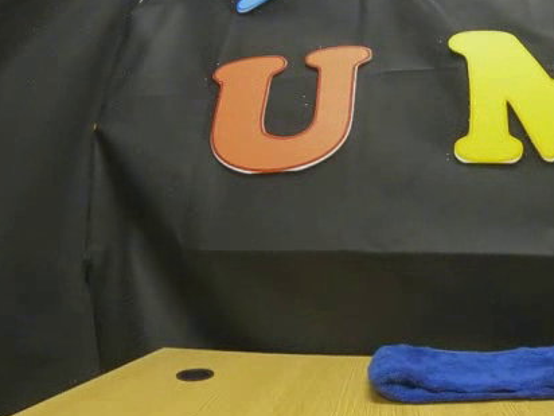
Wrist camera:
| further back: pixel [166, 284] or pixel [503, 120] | pixel [166, 284] |
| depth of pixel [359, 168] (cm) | 65 |
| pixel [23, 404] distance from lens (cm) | 60 |
